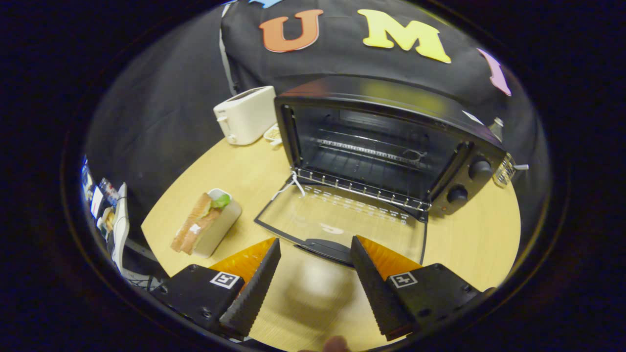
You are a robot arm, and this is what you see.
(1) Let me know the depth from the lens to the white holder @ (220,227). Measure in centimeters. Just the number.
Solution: 22.5
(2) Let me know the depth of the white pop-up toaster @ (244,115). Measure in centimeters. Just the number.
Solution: 35.7
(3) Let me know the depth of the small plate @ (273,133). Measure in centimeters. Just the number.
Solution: 46.8
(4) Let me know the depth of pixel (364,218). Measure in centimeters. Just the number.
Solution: 25.8
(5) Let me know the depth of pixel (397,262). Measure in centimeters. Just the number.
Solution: 8.8
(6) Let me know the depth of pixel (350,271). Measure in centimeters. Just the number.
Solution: 19.3
